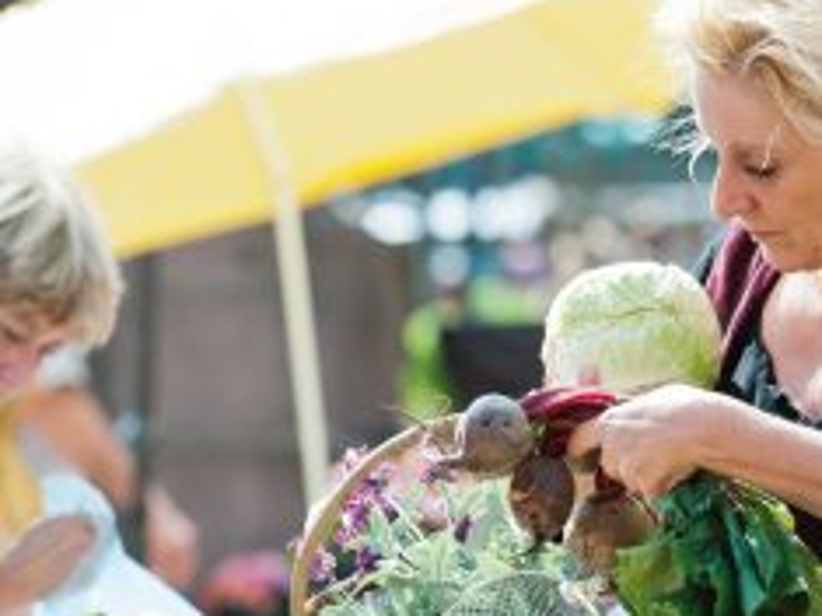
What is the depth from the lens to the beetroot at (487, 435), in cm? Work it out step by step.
Edges: (453, 435), (536, 435)
True size across the view ≈ 8.7 cm
Size in the image = 536 − 453 = 83 px
Focal length ≈ 3230 px
Depth = focal length × true size ÷ size in the image = 3230 × 8.7 ÷ 83 = 338.6 cm
